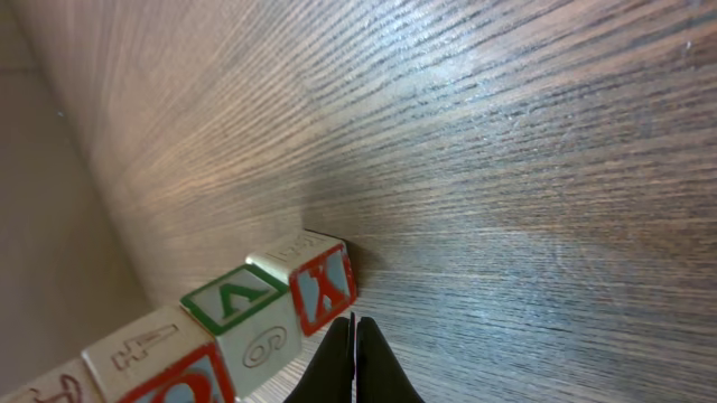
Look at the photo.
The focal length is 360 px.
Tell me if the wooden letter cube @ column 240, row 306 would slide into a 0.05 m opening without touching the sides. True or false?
true
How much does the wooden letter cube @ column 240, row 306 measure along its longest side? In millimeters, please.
roughly 40 mm
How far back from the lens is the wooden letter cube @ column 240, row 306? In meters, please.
roughly 0.123 m
